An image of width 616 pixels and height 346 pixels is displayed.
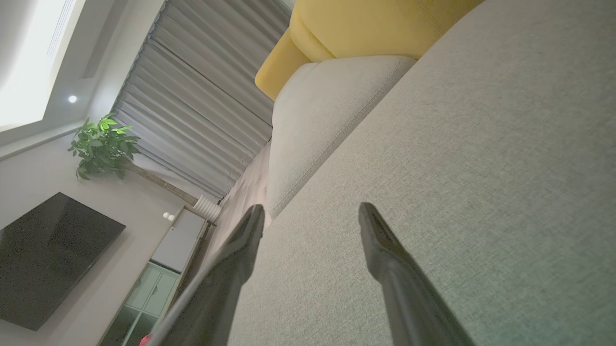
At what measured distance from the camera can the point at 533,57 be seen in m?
0.193

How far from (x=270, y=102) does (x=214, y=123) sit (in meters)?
0.919

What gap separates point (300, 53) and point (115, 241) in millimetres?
2776

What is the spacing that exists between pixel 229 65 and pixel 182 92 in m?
0.794

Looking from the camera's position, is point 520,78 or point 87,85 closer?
point 520,78

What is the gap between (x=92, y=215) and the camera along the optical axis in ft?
7.825

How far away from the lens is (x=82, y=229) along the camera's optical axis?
2222mm

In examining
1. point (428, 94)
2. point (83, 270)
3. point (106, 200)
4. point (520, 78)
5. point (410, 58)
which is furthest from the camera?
point (106, 200)

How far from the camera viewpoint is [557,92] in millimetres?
161

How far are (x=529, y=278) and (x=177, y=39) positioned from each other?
4.091m

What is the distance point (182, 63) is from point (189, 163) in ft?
4.828

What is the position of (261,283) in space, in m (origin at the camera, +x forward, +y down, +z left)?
(0.341, 0.132, 0.068)

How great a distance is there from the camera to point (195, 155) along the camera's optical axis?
12.565 ft

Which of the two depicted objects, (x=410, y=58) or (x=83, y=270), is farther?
(x=83, y=270)

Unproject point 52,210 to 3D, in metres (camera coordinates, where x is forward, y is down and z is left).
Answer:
(2.159, 0.174, 2.452)

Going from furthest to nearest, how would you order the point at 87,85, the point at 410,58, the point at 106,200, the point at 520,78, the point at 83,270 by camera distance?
the point at 87,85
the point at 106,200
the point at 83,270
the point at 410,58
the point at 520,78

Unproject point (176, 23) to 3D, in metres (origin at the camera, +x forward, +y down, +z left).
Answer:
(3.015, -2.213, 1.721)

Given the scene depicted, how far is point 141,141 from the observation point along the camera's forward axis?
364.7cm

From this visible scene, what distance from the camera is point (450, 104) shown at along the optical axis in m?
0.242

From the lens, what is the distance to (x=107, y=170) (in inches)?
115.22

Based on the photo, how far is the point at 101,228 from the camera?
92.51 inches

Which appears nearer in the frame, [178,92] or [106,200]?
[106,200]

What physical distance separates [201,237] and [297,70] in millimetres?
2228
